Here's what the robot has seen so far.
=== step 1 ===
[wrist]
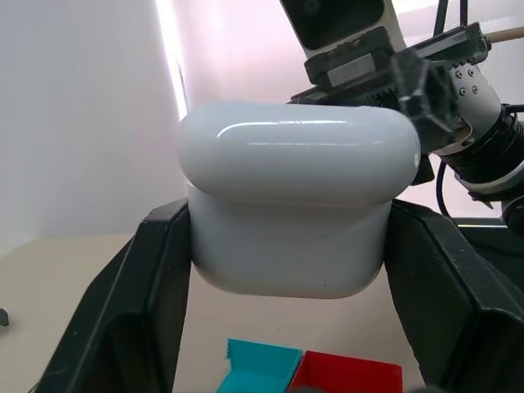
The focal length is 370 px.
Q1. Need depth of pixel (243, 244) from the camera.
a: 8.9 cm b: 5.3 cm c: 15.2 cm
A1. a

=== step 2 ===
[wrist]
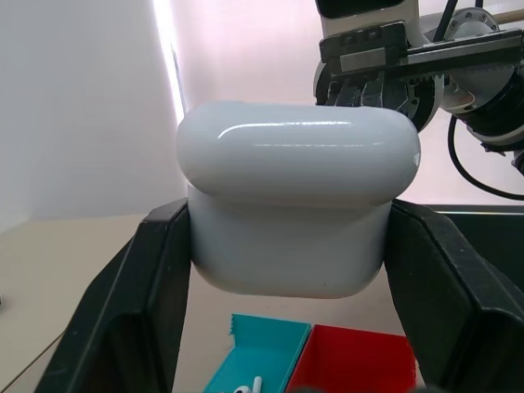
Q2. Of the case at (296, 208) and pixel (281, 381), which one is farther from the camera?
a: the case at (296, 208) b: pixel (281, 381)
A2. b

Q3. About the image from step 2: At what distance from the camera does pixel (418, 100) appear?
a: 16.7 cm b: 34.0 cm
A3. a

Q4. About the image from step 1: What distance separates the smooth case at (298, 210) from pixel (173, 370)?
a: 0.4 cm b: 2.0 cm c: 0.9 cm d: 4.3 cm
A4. d

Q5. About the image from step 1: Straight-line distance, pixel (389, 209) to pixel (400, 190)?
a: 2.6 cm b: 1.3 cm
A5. b

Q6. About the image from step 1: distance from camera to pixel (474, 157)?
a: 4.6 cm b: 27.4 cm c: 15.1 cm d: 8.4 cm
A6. b

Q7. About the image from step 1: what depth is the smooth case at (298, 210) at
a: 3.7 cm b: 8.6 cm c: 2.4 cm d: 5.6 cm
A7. b

